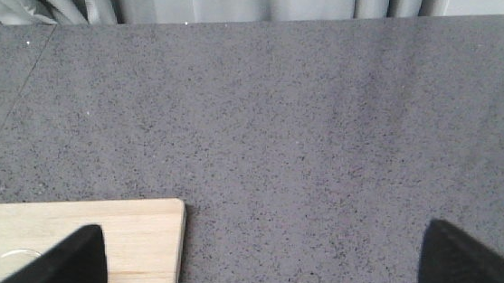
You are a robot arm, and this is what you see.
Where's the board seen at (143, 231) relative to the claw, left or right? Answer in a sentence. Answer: I'm going with left.
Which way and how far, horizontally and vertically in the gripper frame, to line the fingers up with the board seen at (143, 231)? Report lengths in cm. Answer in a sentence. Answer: Go 10.7 cm to the left and 14.3 cm down.
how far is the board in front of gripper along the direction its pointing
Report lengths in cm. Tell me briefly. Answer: 23.3 cm.
